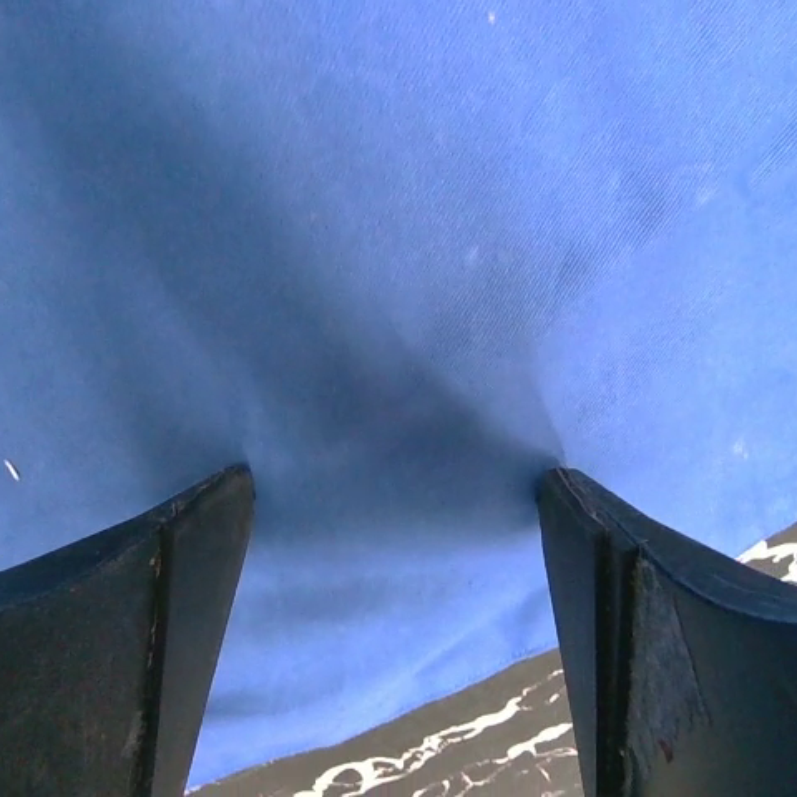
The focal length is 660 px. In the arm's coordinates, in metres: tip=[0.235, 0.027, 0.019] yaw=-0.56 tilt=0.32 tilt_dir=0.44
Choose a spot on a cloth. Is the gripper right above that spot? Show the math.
Cloth: pixel (400, 256)
Spot straight below the gripper: (394, 478)
Offset right in the picture: about 0.002 m
Offset up in the picture: about 0.053 m
Picture right, in the arm's axes = (cos(yaw), sin(yaw)) = (cos(-0.56), sin(-0.56)) = (0.847, -0.531)
Picture up, in the arm's axes = (-sin(yaw), cos(yaw)) = (0.531, 0.847)
Move = offset right * picture right + offset up * picture up = 0.002 * (0.847, -0.531) + 0.053 * (0.531, 0.847) = (0.030, 0.044) m
Target = tip + move = (0.235, 0.027) + (0.030, 0.044) = (0.265, 0.071) m
Distance to move = sqrt(0.030^2 + 0.044^2) = 0.053 m
Lined up (within 0.02 m)? 0.053 >= 0.02, so no
